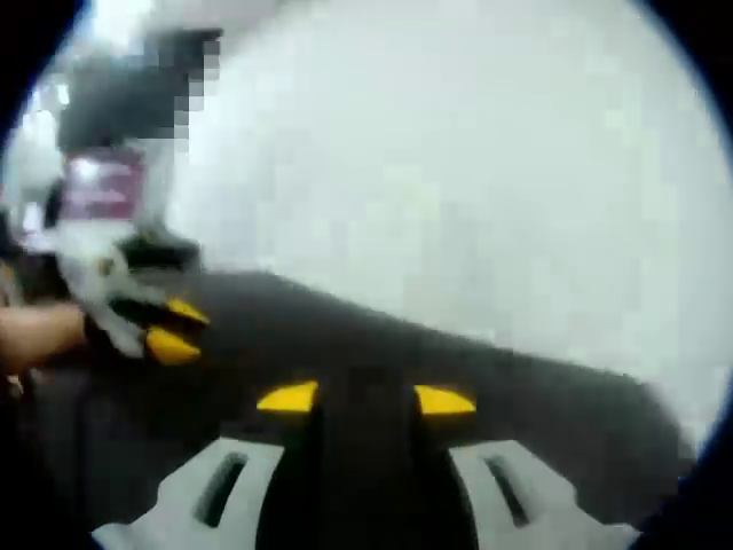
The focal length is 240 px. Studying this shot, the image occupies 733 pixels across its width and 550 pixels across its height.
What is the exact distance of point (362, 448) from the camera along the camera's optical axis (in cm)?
17.4

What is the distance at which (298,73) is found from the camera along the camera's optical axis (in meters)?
0.673

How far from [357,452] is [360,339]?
24.7 centimetres

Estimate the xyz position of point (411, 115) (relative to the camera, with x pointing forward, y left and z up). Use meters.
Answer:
(0.494, -0.112, 0.397)

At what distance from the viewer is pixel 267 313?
0.454m

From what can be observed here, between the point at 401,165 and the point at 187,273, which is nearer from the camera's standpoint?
the point at 401,165

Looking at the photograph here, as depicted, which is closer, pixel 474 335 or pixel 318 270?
pixel 474 335

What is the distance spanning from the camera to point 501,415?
0.221m

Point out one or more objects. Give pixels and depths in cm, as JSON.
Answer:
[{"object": "black table", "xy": [515, 390], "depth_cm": 27.3}]

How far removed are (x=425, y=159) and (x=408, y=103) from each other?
174 mm

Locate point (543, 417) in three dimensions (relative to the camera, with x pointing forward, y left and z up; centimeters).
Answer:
(20.3, -22.1, -17.6)

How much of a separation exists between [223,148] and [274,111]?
0.436 metres

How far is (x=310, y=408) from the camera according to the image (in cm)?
8.4

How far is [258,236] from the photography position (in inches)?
33.39

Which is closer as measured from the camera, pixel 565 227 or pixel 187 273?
pixel 565 227

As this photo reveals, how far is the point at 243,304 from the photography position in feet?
1.562

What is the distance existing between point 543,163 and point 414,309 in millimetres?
444

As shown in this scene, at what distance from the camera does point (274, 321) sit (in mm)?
424
